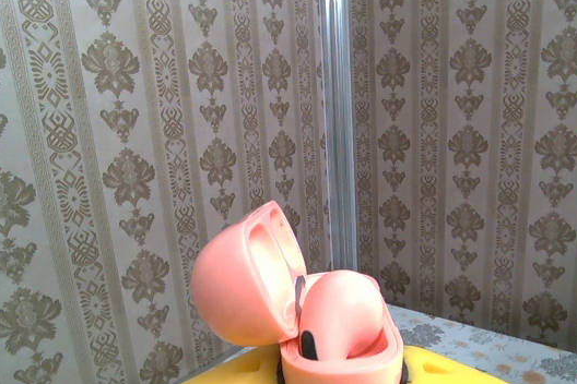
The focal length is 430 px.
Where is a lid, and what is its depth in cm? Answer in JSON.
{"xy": [248, 274], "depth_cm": 6.4}
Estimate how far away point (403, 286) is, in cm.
86.4
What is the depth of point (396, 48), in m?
0.75
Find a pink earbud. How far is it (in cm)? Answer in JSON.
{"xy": [341, 322], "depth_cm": 7.3}
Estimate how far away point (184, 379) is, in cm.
63.7
